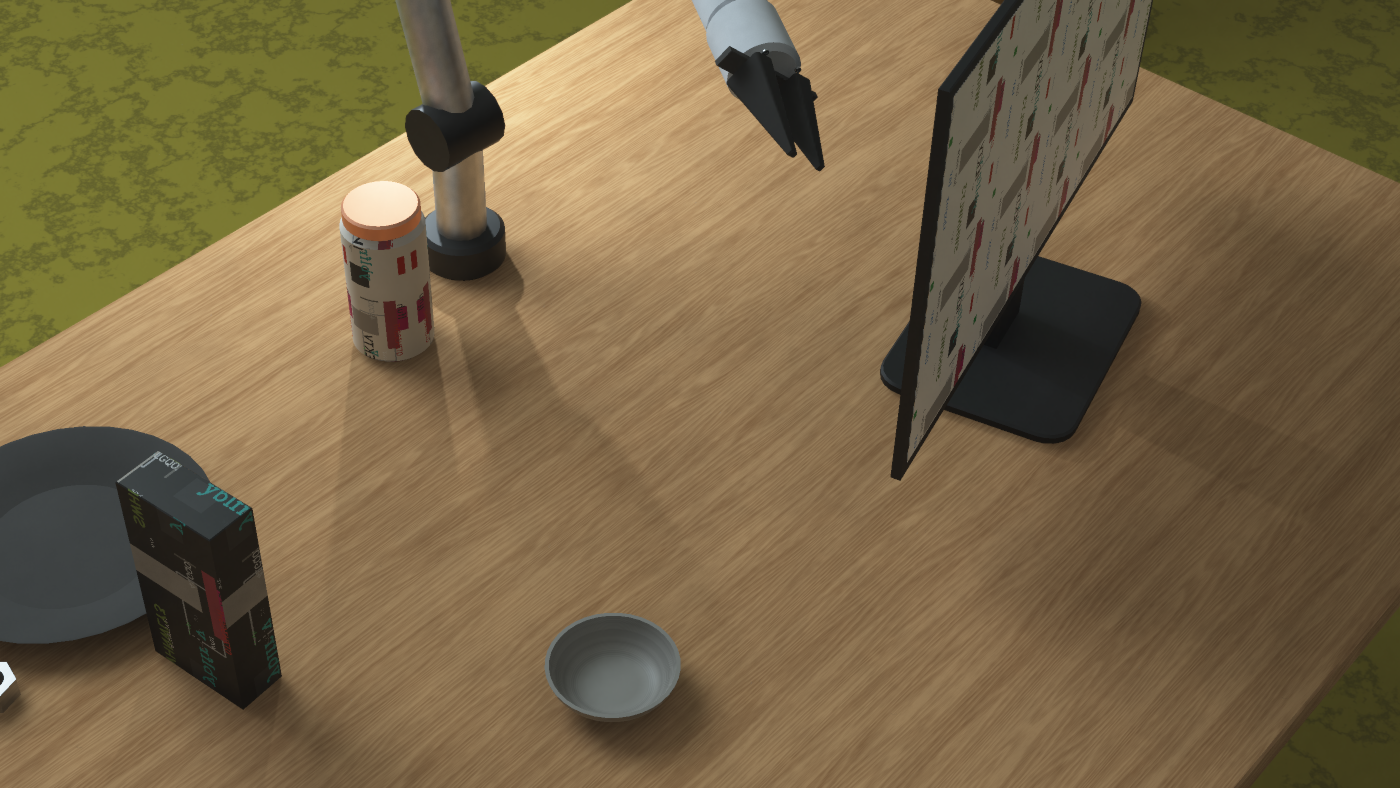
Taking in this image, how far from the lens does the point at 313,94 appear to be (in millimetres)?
3215

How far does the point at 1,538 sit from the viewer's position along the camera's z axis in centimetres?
155.1

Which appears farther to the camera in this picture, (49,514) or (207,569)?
(49,514)

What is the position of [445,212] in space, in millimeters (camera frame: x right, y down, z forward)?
(-218, -155, 1761)

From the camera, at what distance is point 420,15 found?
5.412 feet

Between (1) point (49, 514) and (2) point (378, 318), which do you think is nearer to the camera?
(1) point (49, 514)

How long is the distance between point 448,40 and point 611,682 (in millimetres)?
551

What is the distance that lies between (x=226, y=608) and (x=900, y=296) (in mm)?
686

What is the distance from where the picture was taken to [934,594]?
5.045 ft

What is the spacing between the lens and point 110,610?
1491 mm

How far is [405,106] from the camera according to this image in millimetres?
3198

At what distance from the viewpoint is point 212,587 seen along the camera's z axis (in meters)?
1.36

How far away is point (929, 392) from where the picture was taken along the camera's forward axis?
150.3 cm

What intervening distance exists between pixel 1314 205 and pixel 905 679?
2.331 feet

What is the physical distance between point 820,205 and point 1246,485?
18.86 inches

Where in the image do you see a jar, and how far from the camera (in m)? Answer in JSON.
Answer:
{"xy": [387, 271], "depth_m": 1.641}

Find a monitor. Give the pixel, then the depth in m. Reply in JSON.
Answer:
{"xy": [1000, 219], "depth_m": 1.532}

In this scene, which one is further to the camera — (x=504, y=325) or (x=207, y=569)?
(x=504, y=325)

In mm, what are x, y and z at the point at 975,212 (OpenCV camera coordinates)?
(194, -128, 1450)
